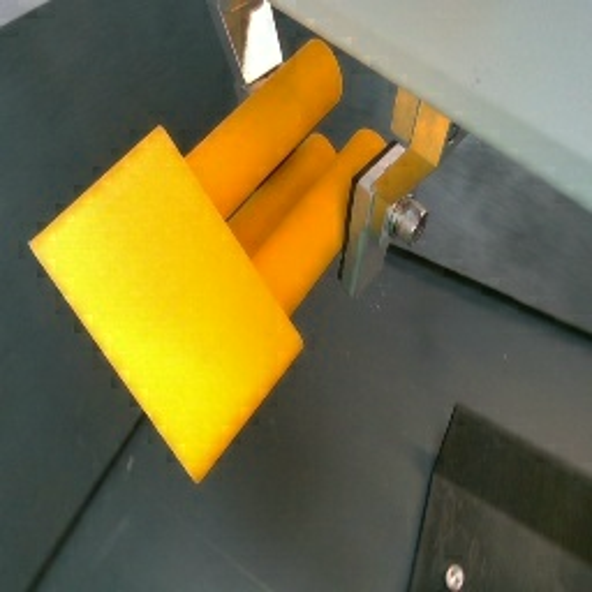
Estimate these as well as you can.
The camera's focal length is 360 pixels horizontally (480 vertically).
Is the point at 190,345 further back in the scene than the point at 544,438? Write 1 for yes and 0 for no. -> 0
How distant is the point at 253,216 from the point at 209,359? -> 1.9 inches.
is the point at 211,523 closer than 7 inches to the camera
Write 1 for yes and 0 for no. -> 0
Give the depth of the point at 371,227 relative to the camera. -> 4.5 inches.
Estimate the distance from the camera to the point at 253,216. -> 5.0 inches.
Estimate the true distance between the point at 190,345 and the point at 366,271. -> 2.5 inches.
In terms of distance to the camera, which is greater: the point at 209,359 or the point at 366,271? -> The point at 366,271.
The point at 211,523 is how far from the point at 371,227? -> 7.9 inches.
